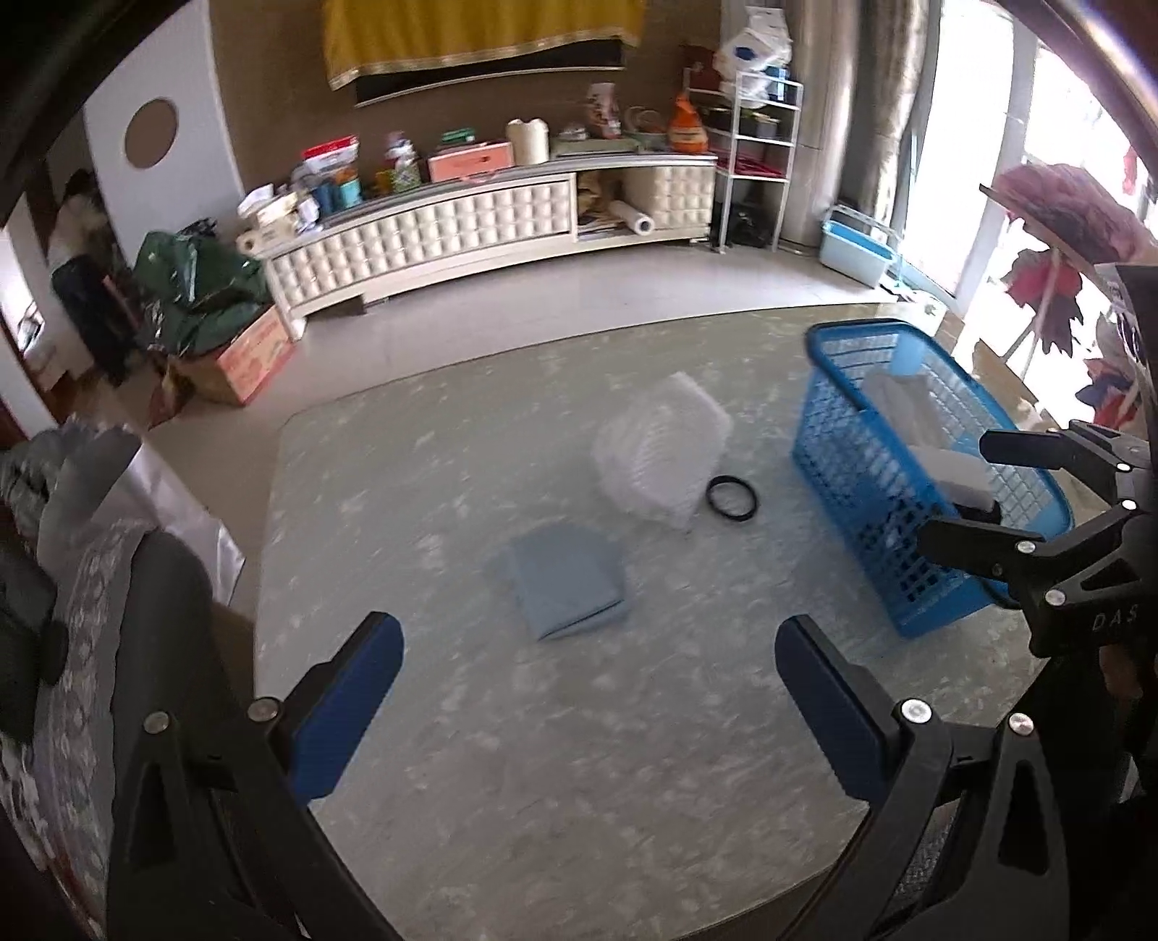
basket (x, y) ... (855, 464)
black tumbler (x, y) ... black tumbler not visible
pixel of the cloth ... (567, 583)
